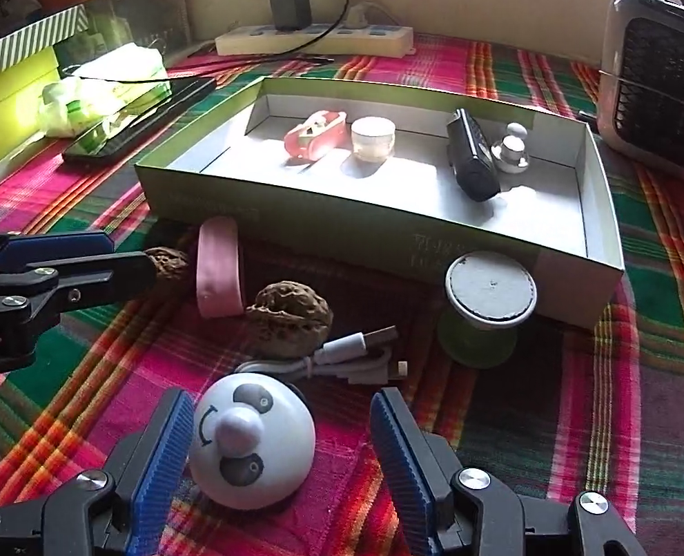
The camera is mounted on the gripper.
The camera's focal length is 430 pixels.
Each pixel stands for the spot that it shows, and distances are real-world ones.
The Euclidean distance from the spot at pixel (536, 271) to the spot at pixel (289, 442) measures 11.3 centimeters.
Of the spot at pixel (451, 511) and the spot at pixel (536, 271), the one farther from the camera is the spot at pixel (536, 271).
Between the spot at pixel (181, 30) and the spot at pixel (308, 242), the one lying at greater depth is the spot at pixel (181, 30).
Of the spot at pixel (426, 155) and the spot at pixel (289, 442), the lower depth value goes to the spot at pixel (289, 442).
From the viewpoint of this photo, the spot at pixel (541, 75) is 41.5 centimeters away.
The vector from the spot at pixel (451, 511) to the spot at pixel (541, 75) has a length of 49.0 centimeters.
